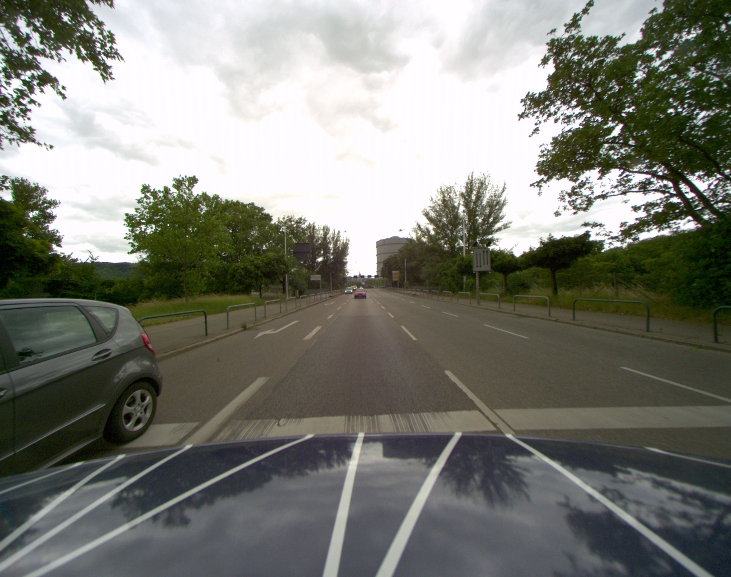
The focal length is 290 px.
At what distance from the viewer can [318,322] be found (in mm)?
14001

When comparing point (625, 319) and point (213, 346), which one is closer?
point (213, 346)

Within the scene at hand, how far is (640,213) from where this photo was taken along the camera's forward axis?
15.0 metres

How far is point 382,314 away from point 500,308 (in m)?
8.48

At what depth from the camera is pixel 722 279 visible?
9.61 meters

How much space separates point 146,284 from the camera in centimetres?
2653

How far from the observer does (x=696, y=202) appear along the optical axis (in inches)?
424

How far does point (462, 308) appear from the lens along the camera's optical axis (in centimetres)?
2246

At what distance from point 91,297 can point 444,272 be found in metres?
56.4

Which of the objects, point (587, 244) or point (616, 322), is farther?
point (587, 244)

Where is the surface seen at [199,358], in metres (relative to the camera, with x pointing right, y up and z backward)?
(-4.35, -1.83, -7.44)

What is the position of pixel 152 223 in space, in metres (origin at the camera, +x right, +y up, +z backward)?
(-13.30, 4.04, -17.77)

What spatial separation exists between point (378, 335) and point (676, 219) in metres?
13.0

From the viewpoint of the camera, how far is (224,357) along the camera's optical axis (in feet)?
24.7

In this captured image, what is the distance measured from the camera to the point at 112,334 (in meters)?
3.16

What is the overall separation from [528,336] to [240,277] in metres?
24.4

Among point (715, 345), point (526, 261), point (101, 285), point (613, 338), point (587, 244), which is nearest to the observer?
point (715, 345)

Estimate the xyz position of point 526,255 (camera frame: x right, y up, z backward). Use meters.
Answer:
(10.82, 2.21, -19.42)

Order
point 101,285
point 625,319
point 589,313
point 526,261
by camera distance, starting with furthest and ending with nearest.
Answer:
point 101,285 > point 526,261 > point 589,313 > point 625,319

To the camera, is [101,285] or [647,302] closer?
[647,302]

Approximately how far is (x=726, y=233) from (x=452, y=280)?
88.1ft

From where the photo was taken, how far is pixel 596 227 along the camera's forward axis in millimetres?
14149

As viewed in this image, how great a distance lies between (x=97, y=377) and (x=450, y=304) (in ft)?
84.2
